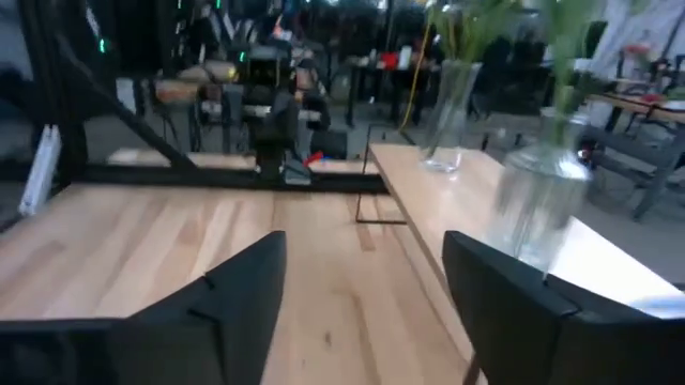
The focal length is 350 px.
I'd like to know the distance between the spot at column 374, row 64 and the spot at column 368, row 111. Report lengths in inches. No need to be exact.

About 23 in apart.

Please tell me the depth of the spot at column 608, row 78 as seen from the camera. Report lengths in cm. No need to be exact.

About 333 cm.

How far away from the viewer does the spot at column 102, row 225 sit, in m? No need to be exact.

The depth is 0.54 m.

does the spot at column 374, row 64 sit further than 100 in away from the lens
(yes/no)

yes

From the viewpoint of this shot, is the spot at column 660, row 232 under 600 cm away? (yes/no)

yes

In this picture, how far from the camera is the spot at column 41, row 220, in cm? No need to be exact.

I'd estimate 54 cm.

